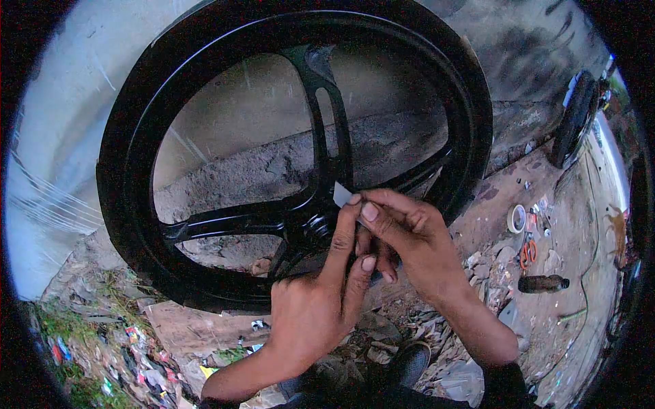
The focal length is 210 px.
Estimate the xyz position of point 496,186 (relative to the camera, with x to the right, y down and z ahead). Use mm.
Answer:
(527, -61, 493)

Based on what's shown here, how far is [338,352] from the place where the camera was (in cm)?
46.2

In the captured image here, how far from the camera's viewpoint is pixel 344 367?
439mm

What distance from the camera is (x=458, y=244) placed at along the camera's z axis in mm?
478

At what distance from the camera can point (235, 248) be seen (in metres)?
0.454

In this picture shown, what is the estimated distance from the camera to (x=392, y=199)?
198mm

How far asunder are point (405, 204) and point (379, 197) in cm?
2.7

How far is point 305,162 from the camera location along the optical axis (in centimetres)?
31.5

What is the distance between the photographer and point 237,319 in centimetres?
45.7

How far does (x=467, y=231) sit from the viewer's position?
18.89 inches

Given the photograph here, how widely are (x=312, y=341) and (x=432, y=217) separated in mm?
162

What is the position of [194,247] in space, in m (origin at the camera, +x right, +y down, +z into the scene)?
(-0.286, 0.089, 0.379)

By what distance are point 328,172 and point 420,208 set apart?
0.564 feet

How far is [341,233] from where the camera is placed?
189 mm

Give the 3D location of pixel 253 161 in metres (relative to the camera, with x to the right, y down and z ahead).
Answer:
(-0.109, -0.065, 0.291)
